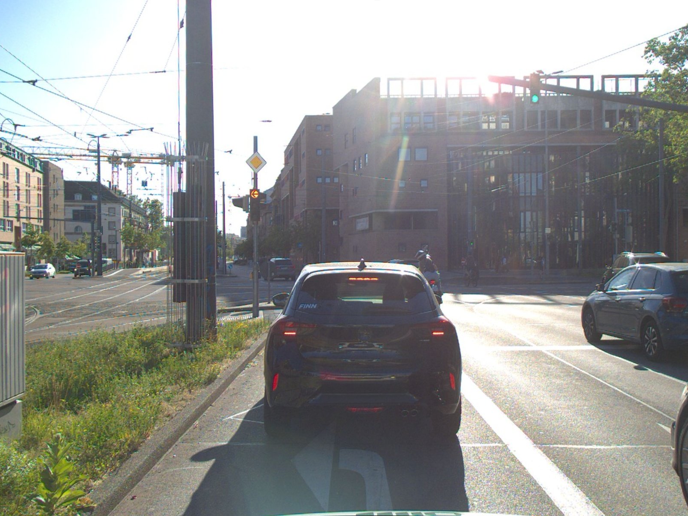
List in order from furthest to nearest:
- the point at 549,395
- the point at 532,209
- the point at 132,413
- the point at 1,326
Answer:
the point at 532,209, the point at 549,395, the point at 132,413, the point at 1,326

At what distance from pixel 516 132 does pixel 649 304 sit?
67590 mm

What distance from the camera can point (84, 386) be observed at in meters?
7.46

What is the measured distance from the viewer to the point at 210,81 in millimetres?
11247

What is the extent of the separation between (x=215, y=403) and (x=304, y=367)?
6.70 ft

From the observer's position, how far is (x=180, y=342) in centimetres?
1101

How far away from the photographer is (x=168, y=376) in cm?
823

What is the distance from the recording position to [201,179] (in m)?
10.9

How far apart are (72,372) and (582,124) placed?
77.4 meters

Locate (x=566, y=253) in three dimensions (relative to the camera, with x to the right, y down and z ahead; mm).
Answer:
(22929, -425, 70661)

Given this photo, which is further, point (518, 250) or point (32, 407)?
point (518, 250)

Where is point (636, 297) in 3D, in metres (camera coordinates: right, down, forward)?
(4.72, 0.60, 11.01)

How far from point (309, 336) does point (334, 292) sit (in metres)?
0.41

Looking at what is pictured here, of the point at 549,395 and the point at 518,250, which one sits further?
the point at 518,250

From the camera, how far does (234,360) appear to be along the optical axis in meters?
9.65

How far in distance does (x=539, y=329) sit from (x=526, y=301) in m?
10.3

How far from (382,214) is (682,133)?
37453 millimetres

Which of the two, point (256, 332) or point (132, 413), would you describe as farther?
point (256, 332)

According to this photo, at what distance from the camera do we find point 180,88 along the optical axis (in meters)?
10.9

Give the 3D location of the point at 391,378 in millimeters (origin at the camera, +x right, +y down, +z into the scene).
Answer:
(375, 902, 5440)

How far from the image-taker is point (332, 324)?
5529mm

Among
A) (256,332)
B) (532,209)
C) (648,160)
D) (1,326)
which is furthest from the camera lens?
(532,209)

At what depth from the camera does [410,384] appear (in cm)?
551
